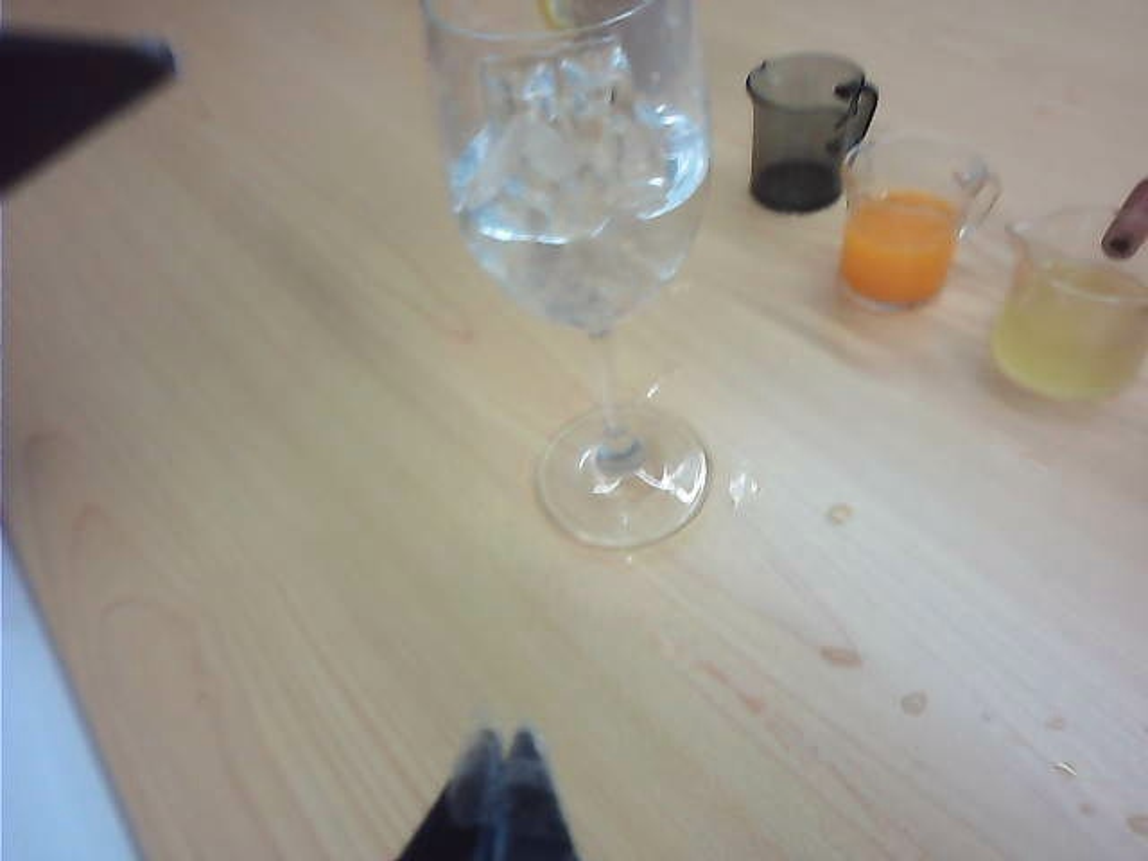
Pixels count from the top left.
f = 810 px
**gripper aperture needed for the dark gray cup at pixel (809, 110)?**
61 mm

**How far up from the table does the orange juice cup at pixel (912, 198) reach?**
52 mm

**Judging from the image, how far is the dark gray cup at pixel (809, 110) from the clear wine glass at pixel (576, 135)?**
245 mm

